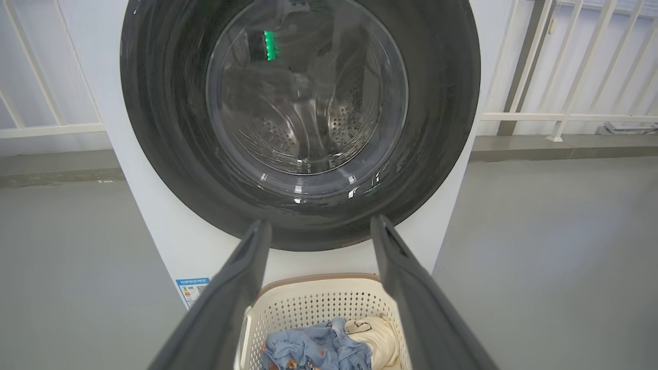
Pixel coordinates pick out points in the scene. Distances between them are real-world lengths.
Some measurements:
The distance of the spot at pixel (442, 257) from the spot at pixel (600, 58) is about 152.2 cm.
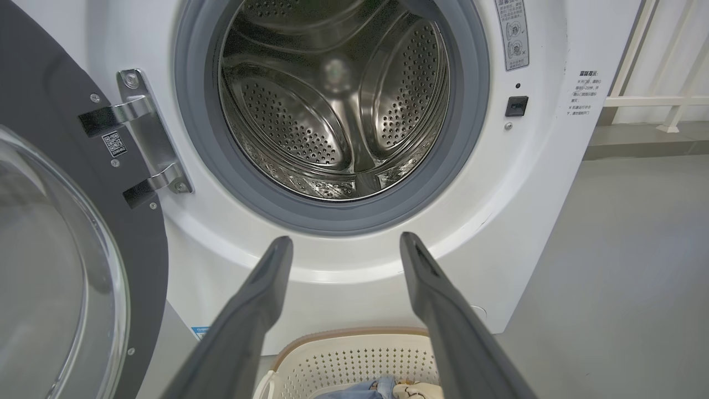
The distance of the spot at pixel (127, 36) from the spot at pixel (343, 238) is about 31.5 cm.
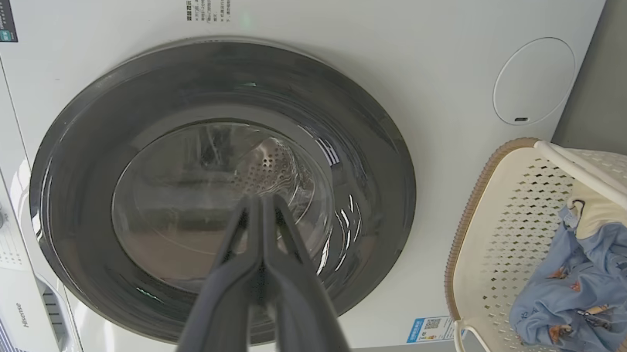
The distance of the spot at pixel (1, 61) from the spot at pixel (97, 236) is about 24.2 cm.
